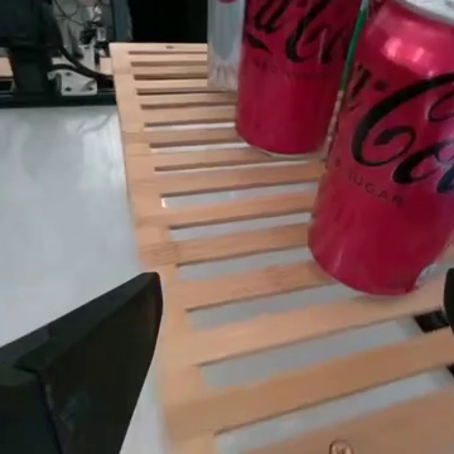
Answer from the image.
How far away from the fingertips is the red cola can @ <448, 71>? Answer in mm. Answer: Right now, the red cola can @ <448, 71> is 85 millimeters from the gripper tips.
